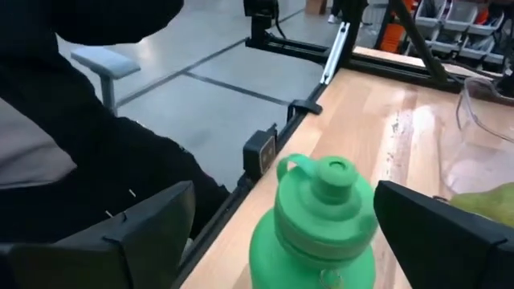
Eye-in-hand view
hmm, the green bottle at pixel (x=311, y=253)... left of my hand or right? right
